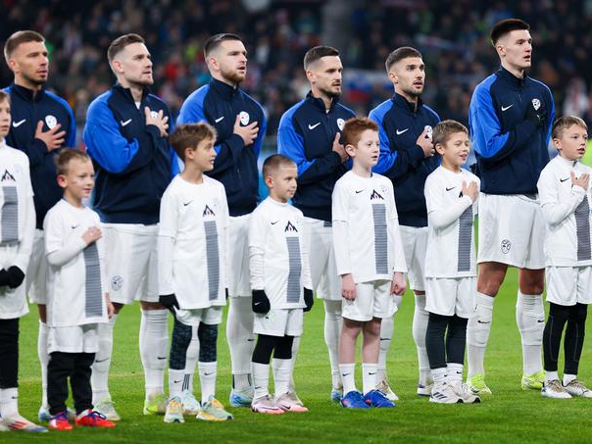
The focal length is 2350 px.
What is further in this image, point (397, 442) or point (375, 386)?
point (375, 386)

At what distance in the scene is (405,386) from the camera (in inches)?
735

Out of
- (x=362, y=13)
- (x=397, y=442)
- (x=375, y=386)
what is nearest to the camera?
(x=397, y=442)

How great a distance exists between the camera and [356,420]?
1519cm

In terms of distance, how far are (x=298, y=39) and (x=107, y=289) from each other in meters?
46.4

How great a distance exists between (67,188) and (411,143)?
3547mm

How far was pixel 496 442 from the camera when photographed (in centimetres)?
1388

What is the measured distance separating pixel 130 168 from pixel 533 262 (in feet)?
12.2

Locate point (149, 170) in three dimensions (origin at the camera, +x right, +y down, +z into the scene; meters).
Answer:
(-1.01, -0.36, 16.17)

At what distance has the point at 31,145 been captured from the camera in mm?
15472

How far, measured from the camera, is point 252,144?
16954mm

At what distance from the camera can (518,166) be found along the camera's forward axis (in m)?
18.0

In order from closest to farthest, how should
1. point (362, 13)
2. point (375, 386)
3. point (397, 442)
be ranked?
point (397, 442)
point (375, 386)
point (362, 13)

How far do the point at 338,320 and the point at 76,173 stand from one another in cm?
327

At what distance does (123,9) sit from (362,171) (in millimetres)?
40443

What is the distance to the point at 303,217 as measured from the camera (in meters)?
16.7

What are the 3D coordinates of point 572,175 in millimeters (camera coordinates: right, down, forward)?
(2041, -340, 17293)

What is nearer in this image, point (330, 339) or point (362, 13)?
point (330, 339)

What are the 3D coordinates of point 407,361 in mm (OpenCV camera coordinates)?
(1017, 1273, 21451)

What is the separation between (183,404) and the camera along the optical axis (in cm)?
1552

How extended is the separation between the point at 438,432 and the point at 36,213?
3211 millimetres

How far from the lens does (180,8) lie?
5894 centimetres

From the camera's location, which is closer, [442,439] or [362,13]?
[442,439]
